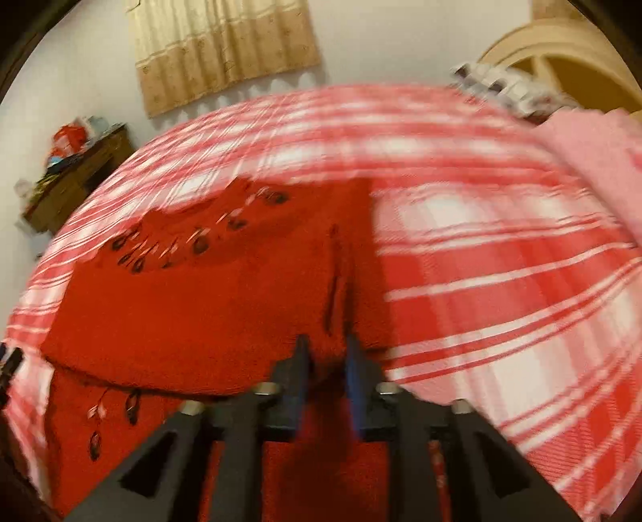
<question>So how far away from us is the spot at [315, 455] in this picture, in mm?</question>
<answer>Roughly 102mm.</answer>
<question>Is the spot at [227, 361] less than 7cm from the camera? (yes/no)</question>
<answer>No.</answer>
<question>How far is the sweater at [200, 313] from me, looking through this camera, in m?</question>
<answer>Roughly 0.158m from the viewpoint.</answer>
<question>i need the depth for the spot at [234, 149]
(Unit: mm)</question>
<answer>Depth: 411mm.</answer>
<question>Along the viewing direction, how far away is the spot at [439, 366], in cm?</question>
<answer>Close to 13.0cm.</answer>
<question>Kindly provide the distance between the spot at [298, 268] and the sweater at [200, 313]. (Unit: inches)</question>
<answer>About 3.0in apart.</answer>
